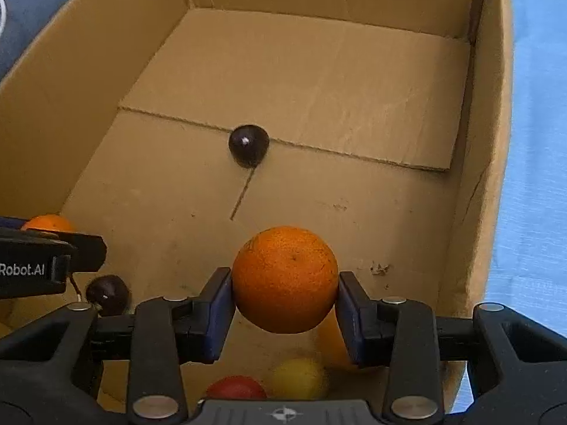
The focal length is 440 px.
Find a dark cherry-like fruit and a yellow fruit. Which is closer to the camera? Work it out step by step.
Dark cherry-like fruit: pixel (249, 142), depth ≈ 28.0 cm
Yellow fruit: pixel (298, 378), depth ≈ 19.0 cm
Comparison: 19.0 < 28.0
Closer: yellow fruit
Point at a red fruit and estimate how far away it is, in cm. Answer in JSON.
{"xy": [239, 388], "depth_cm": 19.3}
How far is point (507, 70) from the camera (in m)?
0.171
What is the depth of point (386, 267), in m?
0.238
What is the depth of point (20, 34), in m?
0.283
